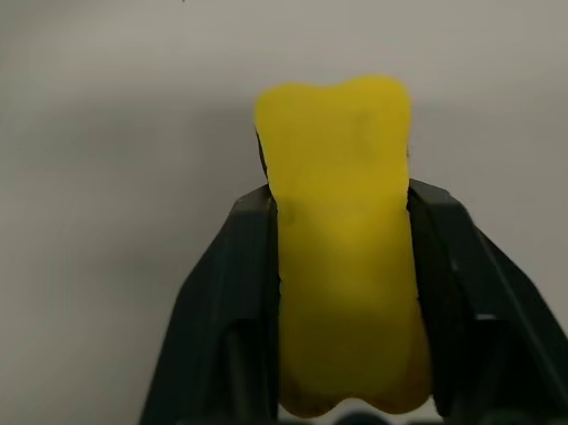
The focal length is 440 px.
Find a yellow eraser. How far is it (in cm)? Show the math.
Pixel: (344, 248)
Edge pixels: (329, 85), (358, 397)
Span in pixels = sqrt((358 - 329)^2 + (397 - 85)^2) = 313 px
Actual span: about 6.1 cm
Distance = focal length * actual span / span in pixels = 440 * 6.1 / 313 = 8.6 cm
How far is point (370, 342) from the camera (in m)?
0.076
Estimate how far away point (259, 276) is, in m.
0.065
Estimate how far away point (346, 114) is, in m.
0.093
